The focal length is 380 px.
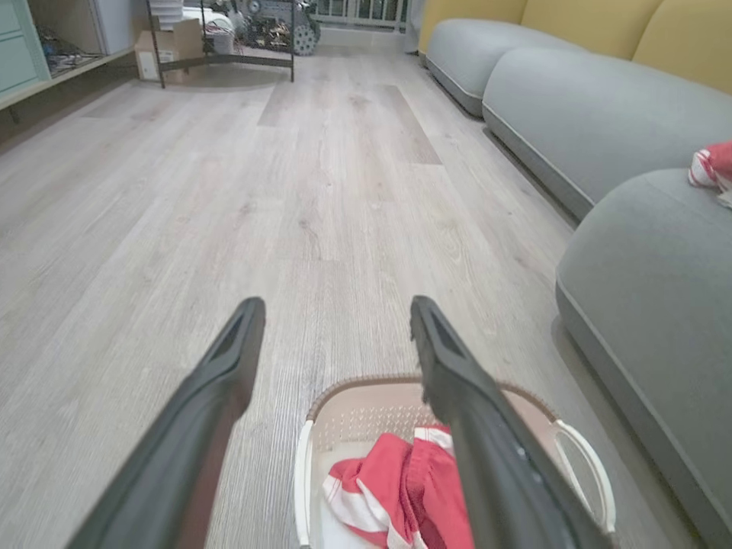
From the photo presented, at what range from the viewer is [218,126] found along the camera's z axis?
149.3 centimetres

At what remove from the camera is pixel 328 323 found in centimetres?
72.7

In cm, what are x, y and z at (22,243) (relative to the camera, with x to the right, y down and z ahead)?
(-81.2, -7.2, 81.4)

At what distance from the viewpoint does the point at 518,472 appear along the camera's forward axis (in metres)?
0.061

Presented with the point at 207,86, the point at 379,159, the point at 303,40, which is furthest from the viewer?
the point at 303,40

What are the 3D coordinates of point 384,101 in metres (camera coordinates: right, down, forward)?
(0.100, -0.961, 2.028)

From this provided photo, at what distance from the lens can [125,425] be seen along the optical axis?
532mm

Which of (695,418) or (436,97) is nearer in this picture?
(695,418)

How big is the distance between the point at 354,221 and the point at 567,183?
0.632m

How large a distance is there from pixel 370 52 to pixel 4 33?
2724 millimetres

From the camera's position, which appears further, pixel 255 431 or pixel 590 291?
pixel 590 291

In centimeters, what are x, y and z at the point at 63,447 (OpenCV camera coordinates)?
(-42.6, 24.5, 49.6)

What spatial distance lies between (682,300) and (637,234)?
119 mm

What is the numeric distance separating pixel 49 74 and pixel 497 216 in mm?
1656

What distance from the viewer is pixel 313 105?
1838 millimetres

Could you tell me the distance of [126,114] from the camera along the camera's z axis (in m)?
1.505

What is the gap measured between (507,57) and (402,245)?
1147 mm

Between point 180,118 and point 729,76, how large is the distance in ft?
6.669

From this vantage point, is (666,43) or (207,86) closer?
(666,43)

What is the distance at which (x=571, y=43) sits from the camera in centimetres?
179.1

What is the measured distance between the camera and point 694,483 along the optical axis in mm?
446

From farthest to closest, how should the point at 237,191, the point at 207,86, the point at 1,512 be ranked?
the point at 207,86 > the point at 237,191 > the point at 1,512

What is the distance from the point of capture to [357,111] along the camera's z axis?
182.5 centimetres
